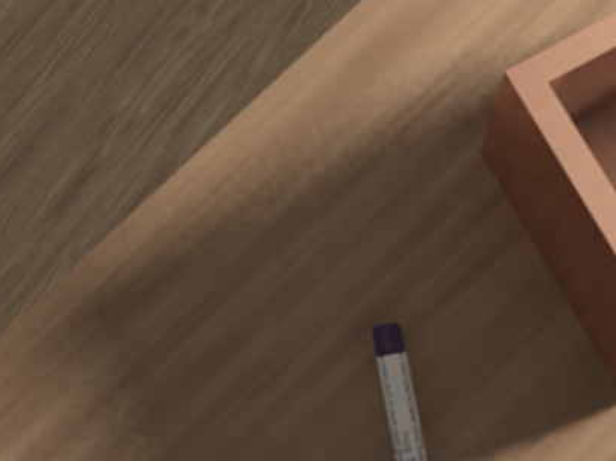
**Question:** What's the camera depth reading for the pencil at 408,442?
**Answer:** 25.8cm

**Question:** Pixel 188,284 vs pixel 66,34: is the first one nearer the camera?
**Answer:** yes

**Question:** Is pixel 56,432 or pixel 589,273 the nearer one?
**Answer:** pixel 589,273

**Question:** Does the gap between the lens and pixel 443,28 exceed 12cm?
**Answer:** yes

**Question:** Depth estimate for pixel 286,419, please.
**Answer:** 27.1cm

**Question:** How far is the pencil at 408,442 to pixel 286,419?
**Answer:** 3.7cm

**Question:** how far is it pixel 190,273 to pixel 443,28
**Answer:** 10.8cm

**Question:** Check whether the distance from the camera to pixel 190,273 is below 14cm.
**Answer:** no

